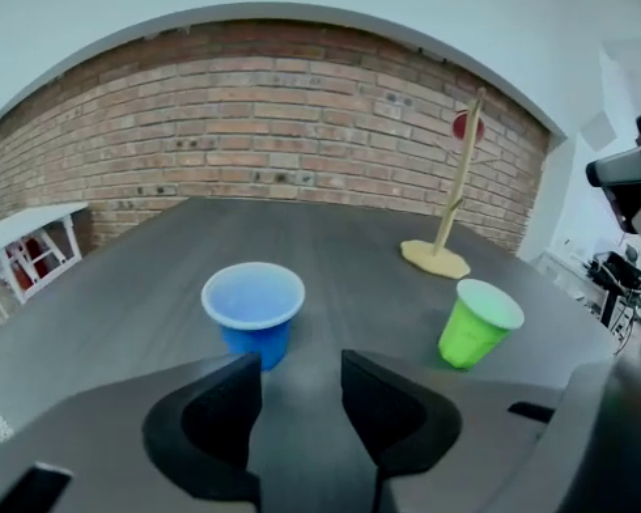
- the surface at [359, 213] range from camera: 69.6 cm
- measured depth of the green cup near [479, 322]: 14.8 cm
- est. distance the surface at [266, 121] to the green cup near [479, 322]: 78.5 cm
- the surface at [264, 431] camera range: 11.6 cm
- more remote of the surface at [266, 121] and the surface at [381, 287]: The surface at [266, 121]
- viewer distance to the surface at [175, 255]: 30.5 cm
